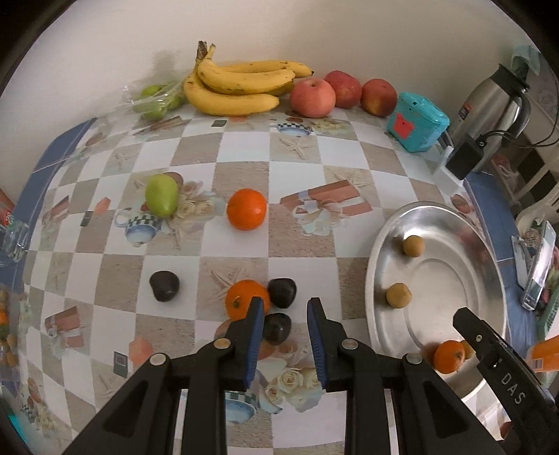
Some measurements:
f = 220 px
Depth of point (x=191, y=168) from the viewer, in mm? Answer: The camera sees point (x=191, y=168) at a depth of 240 mm.
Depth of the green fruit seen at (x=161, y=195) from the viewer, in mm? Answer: The camera sees the green fruit seen at (x=161, y=195) at a depth of 188 mm.
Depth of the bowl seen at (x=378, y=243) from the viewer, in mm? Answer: The camera sees the bowl seen at (x=378, y=243) at a depth of 181 mm.
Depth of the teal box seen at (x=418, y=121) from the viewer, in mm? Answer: The camera sees the teal box seen at (x=418, y=121) at a depth of 240 mm.
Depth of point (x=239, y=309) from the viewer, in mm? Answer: The camera sees point (x=239, y=309) at a depth of 155 mm.
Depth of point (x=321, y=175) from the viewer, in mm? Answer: The camera sees point (x=321, y=175) at a depth of 248 mm.
